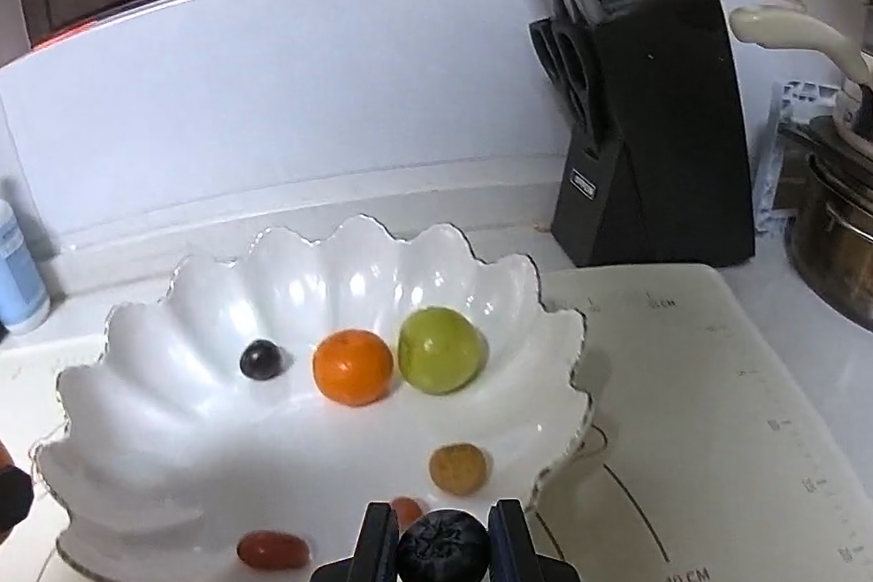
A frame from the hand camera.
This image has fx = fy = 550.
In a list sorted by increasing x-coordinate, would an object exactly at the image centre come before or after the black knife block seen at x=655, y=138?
before
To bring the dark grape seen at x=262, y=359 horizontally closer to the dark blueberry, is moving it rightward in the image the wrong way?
no
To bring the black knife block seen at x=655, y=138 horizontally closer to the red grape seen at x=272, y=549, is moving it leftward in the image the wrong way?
no
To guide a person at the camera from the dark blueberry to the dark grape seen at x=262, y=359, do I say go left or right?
left
